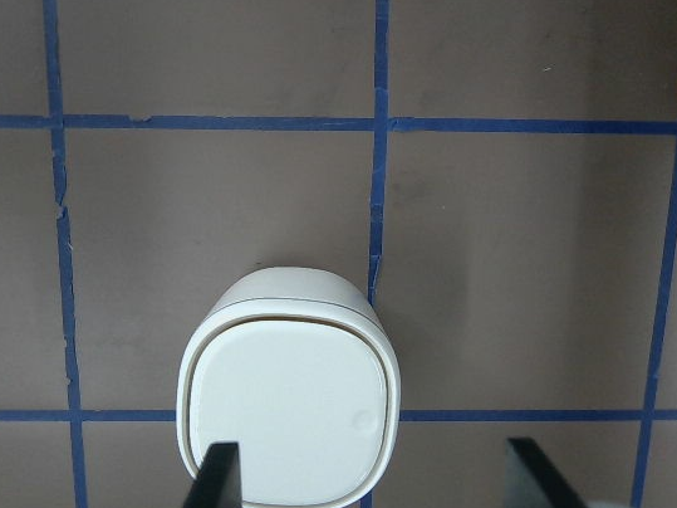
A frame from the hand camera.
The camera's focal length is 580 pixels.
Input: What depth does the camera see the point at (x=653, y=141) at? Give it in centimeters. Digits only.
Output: 44.8
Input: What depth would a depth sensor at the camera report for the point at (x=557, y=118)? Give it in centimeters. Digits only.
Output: 44.2
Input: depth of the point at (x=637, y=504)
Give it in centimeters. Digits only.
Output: 51.4
